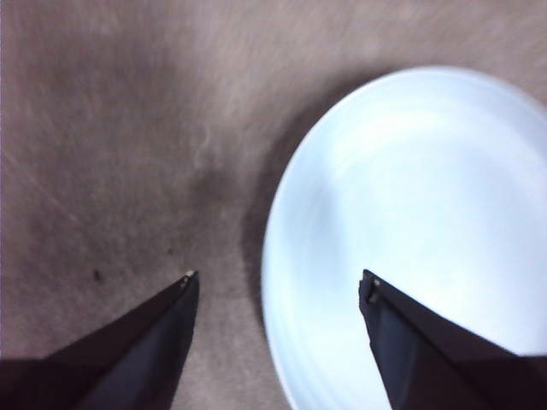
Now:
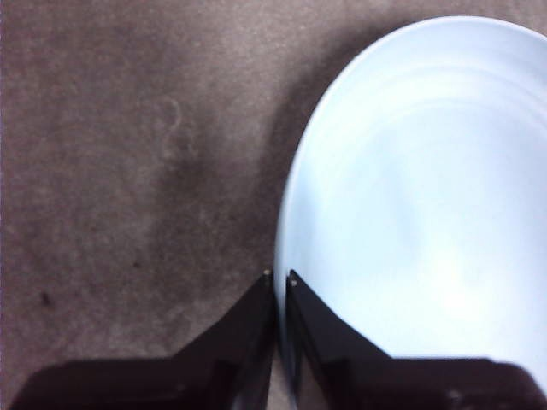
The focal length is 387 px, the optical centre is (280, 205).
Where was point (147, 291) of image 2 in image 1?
[177, 273]
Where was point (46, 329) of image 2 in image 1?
[96, 299]
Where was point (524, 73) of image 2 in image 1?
[486, 112]
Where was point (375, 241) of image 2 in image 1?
[363, 242]
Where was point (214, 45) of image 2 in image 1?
[237, 82]
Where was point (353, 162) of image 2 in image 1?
[346, 177]
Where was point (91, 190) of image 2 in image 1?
[137, 191]
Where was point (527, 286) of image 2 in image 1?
[491, 286]
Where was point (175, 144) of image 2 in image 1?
[204, 158]
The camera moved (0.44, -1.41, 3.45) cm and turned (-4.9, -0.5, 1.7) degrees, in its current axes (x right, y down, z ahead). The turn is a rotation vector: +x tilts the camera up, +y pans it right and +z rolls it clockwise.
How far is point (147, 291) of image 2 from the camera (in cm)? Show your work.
In image 1: (177, 273)
Lens distortion: small
Corrected for the turn = (177, 273) rotated by (4.9, 0.5, -1.7) degrees = (183, 242)
Disparity in y = 242 - 291 = -49 px
Pixels from centre = 242 - 205 = 37 px
Depth = (focal length × move down - pixels from centre × move ahead) / disparity = (387 × (-1.41) - 37 × 3.45) / (-49) = (-545.67 - 127.65) / (-49) = -673.32 / (-49) = 13.7 cm
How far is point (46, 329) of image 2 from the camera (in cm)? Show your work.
In image 1: (96, 299)
Lens distortion: small
Corrected for the turn = (96, 299) rotated by (4.9, 0.5, -1.7) degrees = (106, 269)
Disparity in x = 106 - 46 = 60 px
Pixels from centre = 106 - 280 = -174 px
Depth = (focal length × move right - pixels from centre × move ahead) / disparity = (387 × 0.44 - (-174) × 3.45) / 60 = (170.28 - (-600.3)) / 60 = 770.58 / 60 = 12.8 cm
